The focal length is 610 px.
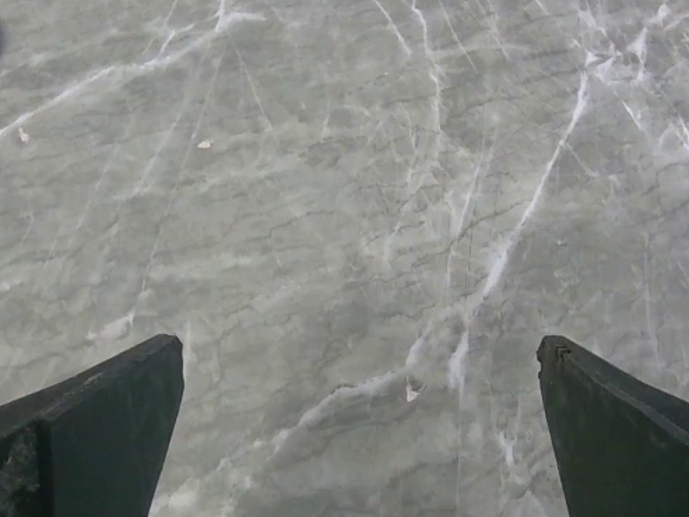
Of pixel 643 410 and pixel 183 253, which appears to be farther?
pixel 183 253

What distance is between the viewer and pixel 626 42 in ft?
0.934

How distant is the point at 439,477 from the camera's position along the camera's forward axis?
0.193 m

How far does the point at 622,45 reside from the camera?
0.930 feet

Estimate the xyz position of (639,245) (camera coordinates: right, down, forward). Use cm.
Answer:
(11.6, -0.5, 23.2)

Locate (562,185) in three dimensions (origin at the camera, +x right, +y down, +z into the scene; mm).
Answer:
(90, -30, 246)

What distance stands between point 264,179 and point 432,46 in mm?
105

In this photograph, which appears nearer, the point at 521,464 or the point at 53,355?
the point at 521,464

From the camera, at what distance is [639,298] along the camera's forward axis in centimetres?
22.1

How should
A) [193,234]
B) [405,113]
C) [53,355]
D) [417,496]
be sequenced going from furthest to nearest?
[405,113], [193,234], [53,355], [417,496]

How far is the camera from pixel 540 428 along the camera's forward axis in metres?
0.199

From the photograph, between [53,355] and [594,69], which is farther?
[594,69]

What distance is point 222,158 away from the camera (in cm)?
25.6

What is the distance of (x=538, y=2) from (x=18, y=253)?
26.1 cm

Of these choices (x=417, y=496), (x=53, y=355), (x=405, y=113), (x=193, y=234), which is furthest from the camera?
(x=405, y=113)

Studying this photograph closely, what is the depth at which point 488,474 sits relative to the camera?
193 mm

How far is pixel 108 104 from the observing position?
272 millimetres

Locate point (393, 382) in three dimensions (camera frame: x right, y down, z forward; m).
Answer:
(0.017, 0.043, 0.209)

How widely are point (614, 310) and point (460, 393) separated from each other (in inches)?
2.65

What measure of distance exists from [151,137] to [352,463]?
0.522ft

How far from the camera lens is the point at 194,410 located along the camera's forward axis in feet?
0.676

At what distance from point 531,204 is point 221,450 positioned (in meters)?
0.150

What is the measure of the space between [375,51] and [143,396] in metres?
0.208
